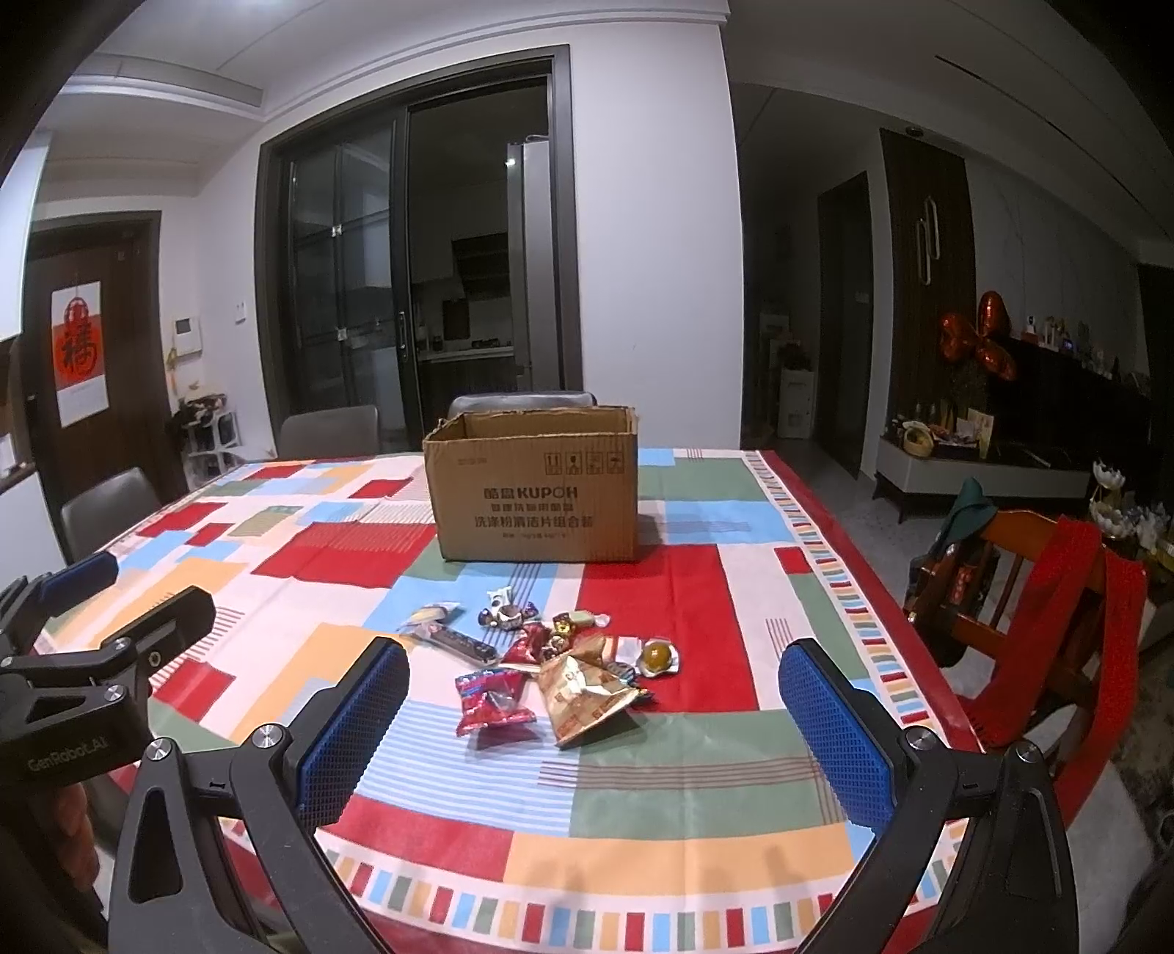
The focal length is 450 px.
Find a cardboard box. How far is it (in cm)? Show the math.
Location: (519, 485)
Edge pixels: (429, 489), (636, 482)
Size in pixels = sqrt((636 - 429)**2 + (489 - 482)**2) = 207 px
True size ~ 22.7 cm
Distance = focal length * true size / size in pixels = 450 * 22.7 / 207 = 49.3 cm
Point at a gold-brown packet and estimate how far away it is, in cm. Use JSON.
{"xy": [580, 693], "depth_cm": 29.1}
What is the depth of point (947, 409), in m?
2.045
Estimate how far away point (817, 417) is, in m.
3.341
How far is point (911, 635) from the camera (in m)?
0.341
